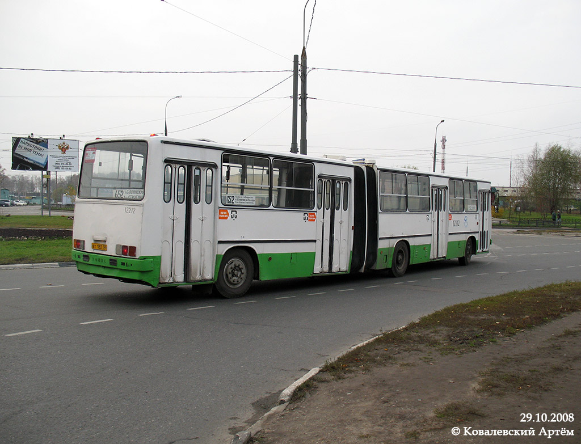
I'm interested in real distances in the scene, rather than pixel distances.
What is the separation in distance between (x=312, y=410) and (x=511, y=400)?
1743 millimetres

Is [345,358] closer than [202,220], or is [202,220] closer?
[345,358]

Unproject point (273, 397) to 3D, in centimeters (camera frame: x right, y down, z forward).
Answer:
(-17, 176, 536)

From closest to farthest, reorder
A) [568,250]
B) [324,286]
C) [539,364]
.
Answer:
[539,364] → [324,286] → [568,250]

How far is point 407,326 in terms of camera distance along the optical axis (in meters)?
8.08

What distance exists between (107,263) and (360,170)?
24.4 feet

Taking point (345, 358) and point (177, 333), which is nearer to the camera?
point (345, 358)

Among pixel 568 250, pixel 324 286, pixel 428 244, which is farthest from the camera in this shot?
pixel 568 250

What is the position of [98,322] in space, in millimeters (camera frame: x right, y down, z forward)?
(-2940, 1546, 8172)

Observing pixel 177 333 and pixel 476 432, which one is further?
pixel 177 333

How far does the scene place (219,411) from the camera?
4918mm

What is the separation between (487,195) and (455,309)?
1320 cm

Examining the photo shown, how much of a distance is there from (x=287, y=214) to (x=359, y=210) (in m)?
2.94

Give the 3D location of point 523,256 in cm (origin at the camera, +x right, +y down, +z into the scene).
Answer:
(1054, 154, 2416)

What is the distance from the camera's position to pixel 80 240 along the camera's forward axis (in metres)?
10.5

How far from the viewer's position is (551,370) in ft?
18.5

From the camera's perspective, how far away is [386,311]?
1031 centimetres

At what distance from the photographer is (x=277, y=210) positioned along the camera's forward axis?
472 inches

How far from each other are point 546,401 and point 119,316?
254 inches

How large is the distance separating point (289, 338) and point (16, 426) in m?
4.13

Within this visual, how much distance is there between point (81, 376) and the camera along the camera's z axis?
568 centimetres

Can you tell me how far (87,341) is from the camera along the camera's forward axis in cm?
707

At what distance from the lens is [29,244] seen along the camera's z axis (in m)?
21.3
